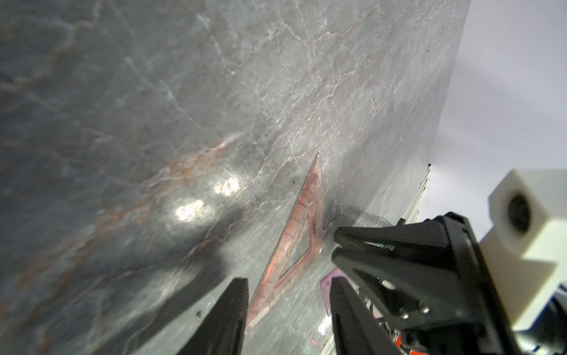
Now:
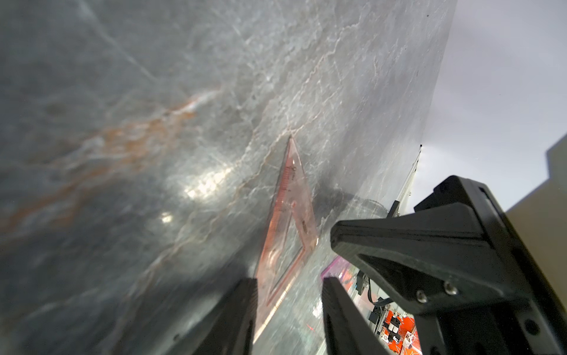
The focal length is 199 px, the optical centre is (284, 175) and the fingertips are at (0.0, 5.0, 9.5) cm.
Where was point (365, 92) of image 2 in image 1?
[363, 122]
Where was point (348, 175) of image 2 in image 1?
[347, 193]
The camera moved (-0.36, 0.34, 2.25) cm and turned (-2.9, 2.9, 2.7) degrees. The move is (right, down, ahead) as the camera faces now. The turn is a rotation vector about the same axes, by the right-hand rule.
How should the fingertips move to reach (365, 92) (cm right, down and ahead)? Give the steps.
In image 1: (363, 122)
Lens distortion: small, but non-square pixels can throw off triangulation
Depth ≈ 14.1 cm
Right of the camera ≈ 5.7 cm
Down from the camera ≈ -5.5 cm
From the fingertips = (right, down, depth) - fingertips = (5.7, -5.5, 14.1) - (0.0, 5.0, 9.5) = (5.7, -10.5, 4.6) cm
Between the fingers? no
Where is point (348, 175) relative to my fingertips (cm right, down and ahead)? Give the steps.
In image 1: (347, 193)
Lens distortion: small
Corrected for the turn = (347, 193) rotated by (2.9, -2.9, -2.7) degrees = (336, 180)
Parallax in x = 336 - 348 = -12 px
Pixels from centre = 336 - 284 = 52 px
Depth = (focal length * move right - pixels from centre * move ahead) / parallax = (199 * (-0.36) - 52 * 2.25) / (-12) = (-71.64 - 117) / (-12) = -188.64 / (-12) = 15.7 cm
Right of the camera = (x - centre x) * depth / focal length = (348 - 284) * 15.7 / 199 = 5.0 cm
Down from the camera = (y - centre y) * depth / focal length = (175 - 175) * 15.7 / 199 = 0.0 cm
From the fingertips = (right, down, depth) - fingertips = (5.0, 0.0, 15.7) - (0.0, 5.0, 9.5) = (5.0, -5.0, 6.2) cm
Between the fingers? no
